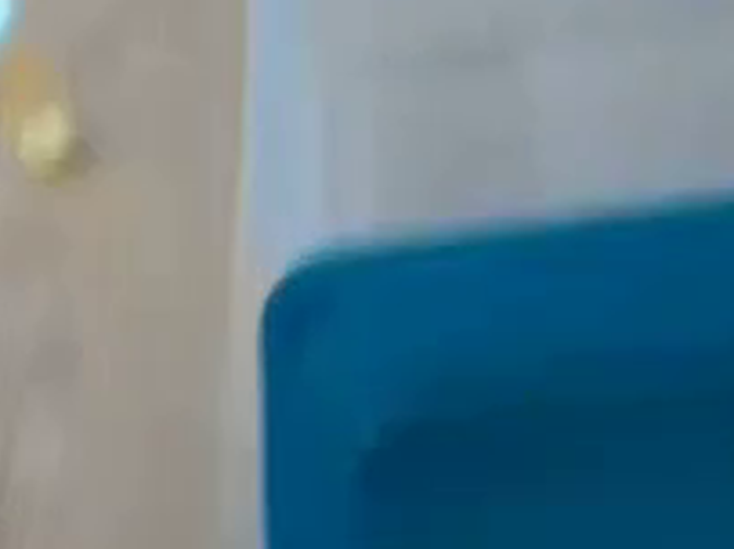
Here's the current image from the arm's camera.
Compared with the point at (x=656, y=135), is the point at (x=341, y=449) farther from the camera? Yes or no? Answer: no
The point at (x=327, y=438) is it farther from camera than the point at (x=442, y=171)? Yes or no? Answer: no
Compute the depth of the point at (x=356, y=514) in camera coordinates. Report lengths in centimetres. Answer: 30.6 centimetres
